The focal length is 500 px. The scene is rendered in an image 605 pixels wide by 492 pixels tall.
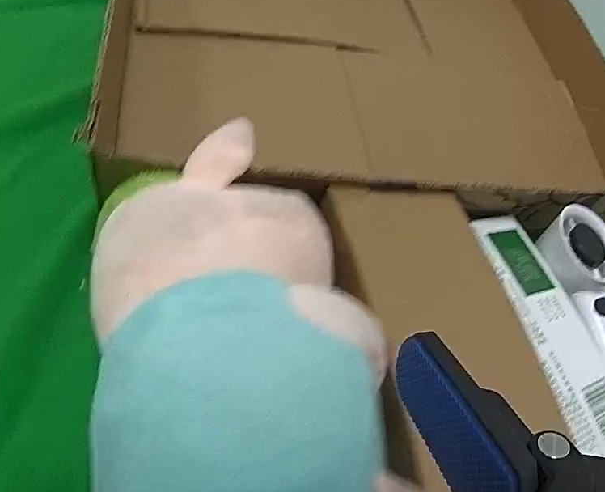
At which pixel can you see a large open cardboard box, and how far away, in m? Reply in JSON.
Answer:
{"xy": [351, 69], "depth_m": 0.383}

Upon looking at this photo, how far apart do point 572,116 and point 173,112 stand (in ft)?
1.224

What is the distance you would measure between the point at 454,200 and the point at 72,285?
227mm

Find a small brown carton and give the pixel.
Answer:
(424, 304)

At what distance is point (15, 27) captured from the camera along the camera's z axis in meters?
0.485

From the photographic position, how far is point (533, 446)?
0.080 metres

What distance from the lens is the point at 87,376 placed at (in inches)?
9.08

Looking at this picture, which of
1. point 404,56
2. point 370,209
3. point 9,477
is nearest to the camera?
point 9,477

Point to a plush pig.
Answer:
[238, 409]

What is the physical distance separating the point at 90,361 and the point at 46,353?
24mm

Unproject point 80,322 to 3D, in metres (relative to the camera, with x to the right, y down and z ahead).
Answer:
(-0.117, 0.043, 0.249)

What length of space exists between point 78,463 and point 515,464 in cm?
19.4

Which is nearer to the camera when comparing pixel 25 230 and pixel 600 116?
pixel 25 230

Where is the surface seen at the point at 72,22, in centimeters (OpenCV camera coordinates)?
(-26.5, -26.6, 51.1)

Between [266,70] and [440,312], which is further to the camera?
[266,70]

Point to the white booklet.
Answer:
(561, 337)

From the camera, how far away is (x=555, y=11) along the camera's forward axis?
457mm

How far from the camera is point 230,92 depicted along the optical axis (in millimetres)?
338

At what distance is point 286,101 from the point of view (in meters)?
0.346

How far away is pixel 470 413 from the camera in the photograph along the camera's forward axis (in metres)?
0.091

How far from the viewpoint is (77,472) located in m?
0.196
